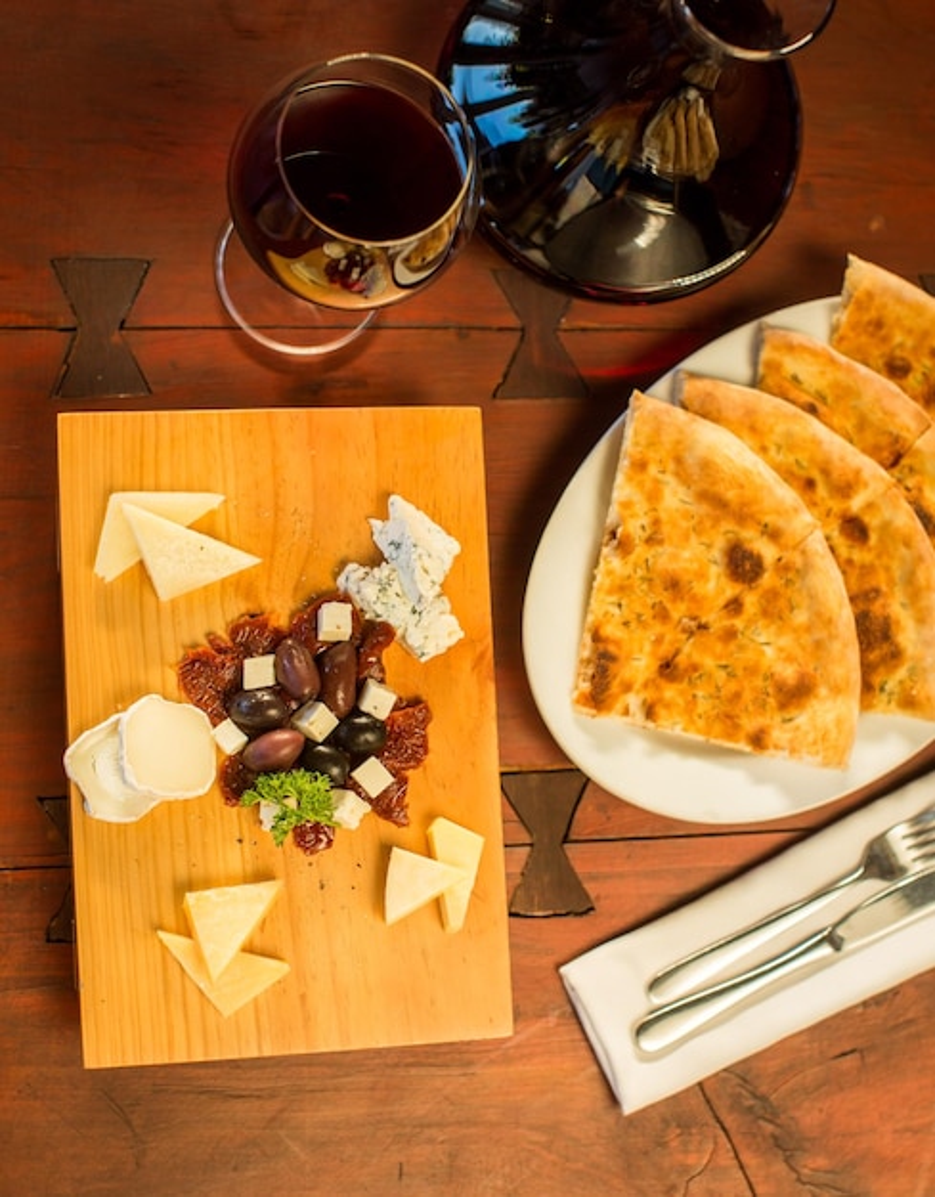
Relative to the camera, the parsley garnish sits at a depth of 92 cm.
Relative to the camera, the blue cheese wedge at pixel (408,580) sits at a depth of 94 cm.
Relative to the camera, the point at (574,683) sits at a depth of 95 cm.
Relative to the camera, the flatbread wedge at pixel (717,599) sits at a depth of 95 cm.
Relative to the camera, the triangular cheese slice at pixel (182,555) sits at a depth of 92 cm.
